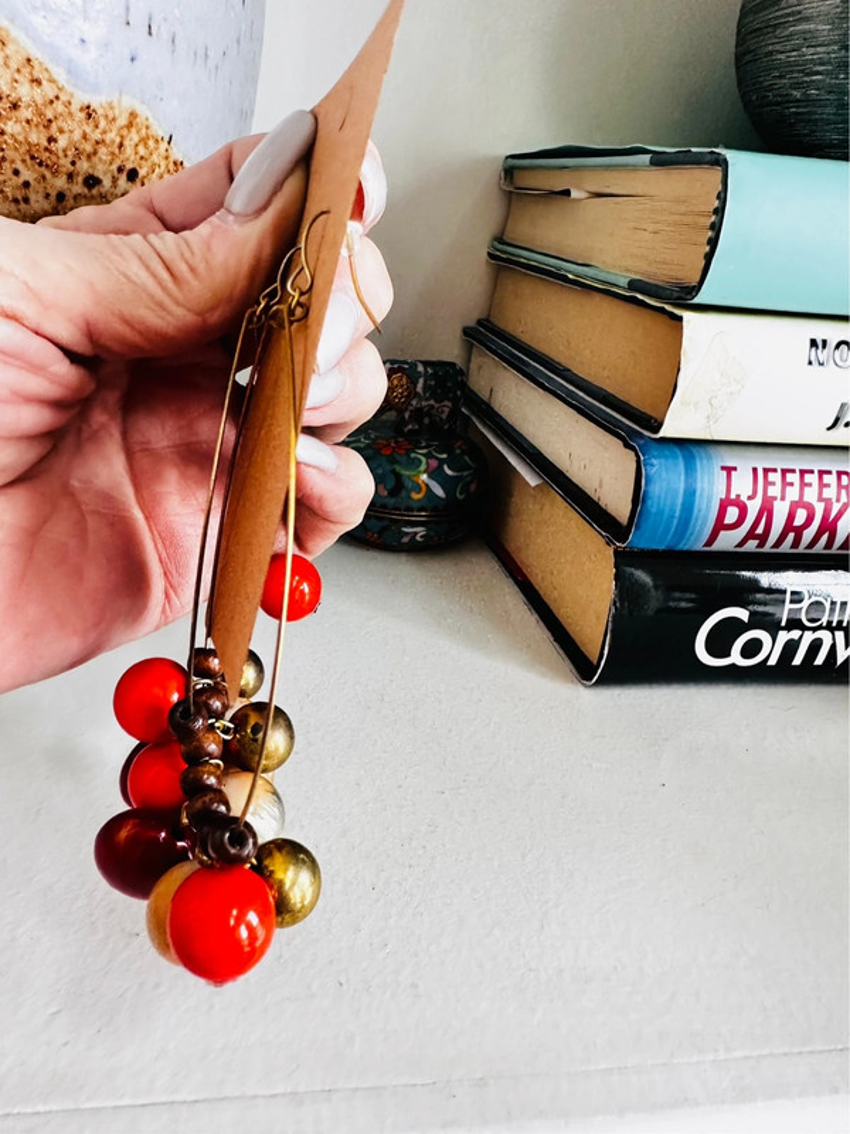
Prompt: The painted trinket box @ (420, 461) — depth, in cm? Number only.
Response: 37.5

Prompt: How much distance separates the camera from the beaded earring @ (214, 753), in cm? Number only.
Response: 16.7

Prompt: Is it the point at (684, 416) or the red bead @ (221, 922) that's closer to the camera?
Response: red bead @ (221, 922)

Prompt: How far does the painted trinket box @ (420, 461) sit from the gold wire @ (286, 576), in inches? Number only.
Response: 9.2

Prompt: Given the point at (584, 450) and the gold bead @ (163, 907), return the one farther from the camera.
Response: point at (584, 450)

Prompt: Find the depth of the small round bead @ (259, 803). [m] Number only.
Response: 0.173

